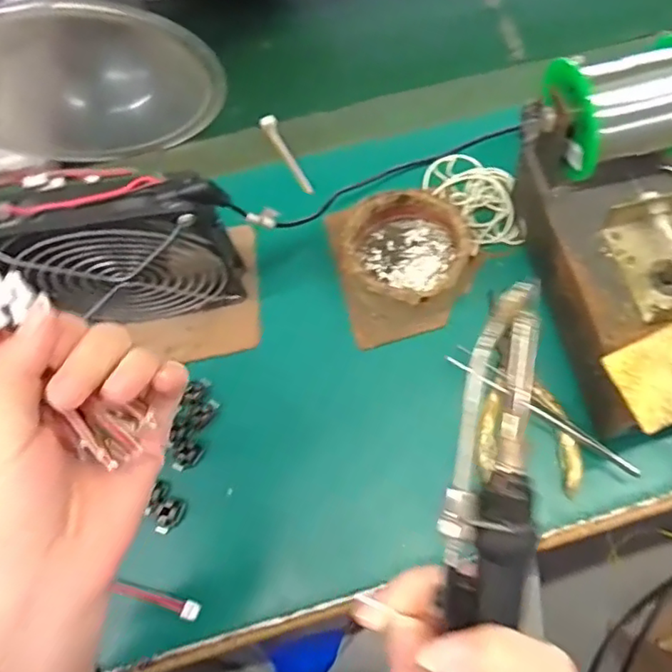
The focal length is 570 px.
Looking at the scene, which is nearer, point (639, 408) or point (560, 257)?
point (639, 408)

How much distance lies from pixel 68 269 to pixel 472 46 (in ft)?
1.25

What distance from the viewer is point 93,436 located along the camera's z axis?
0.780 ft

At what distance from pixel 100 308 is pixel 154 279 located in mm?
44

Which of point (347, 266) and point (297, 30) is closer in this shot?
point (347, 266)

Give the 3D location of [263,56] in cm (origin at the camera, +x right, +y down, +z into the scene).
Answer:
(-6.5, -25.6, 49.8)

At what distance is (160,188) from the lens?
0.990 feet

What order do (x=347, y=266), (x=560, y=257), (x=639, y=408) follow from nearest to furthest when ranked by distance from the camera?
(x=639, y=408), (x=560, y=257), (x=347, y=266)

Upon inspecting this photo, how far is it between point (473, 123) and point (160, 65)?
0.25m

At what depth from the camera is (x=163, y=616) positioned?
380mm

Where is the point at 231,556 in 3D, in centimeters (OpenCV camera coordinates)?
(-6.1, 13.2, 39.4)

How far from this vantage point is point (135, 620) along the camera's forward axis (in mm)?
372

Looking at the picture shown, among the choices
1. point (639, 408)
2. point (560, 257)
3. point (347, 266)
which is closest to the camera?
point (639, 408)

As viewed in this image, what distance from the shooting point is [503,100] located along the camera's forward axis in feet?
1.50

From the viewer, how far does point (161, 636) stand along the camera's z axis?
1.239 ft

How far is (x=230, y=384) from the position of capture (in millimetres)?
394

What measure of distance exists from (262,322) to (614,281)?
229 mm

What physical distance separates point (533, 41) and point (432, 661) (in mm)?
487

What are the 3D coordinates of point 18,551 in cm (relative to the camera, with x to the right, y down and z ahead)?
(-10.6, 7.0, 22.6)

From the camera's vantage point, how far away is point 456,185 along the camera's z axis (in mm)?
419

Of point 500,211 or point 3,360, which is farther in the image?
point 500,211

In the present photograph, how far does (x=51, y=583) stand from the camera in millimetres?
232

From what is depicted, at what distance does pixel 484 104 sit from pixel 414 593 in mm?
395
